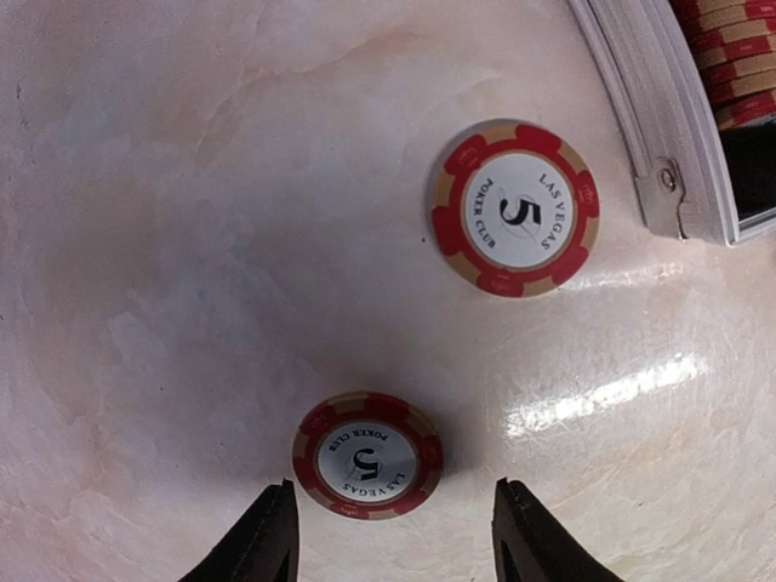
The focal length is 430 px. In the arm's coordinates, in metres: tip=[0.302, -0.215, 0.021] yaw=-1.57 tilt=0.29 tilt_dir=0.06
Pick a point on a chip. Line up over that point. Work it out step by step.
Chip: pixel (367, 449)
Spot straight below the gripper: (395, 476)
Offset right in the image ≈ -0.007 m
Offset up in the image ≈ 0.008 m
Image right, in the arm's axes = (cos(yaw), sin(yaw)) = (cos(-1.57), sin(-1.57)) = (0.001, -1.000)
Image up, in the arm's axes = (-sin(yaw), cos(yaw)) = (1.000, 0.001)
Move = offset right × image right + offset up × image up = -0.007 × (0.001, -1.000) + 0.008 × (1.000, 0.001) = (0.008, 0.007) m
Goal = tip + move = (0.302, -0.215) + (0.008, 0.007) = (0.310, -0.208) m
Distance to move = √(0.008² + 0.007²) = 0.011 m
Already lined up (within 0.02 m)? 0.011 < 0.02, so yes
